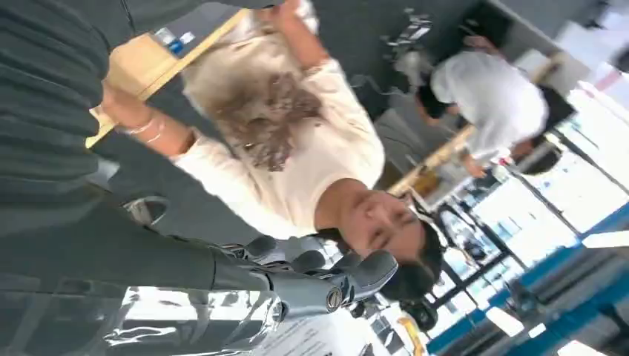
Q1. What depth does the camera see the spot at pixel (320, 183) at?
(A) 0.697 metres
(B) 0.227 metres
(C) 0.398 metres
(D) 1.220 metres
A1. A

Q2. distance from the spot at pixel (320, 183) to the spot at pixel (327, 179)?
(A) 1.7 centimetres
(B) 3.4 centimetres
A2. A

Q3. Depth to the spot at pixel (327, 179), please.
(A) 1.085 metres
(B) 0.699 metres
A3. B

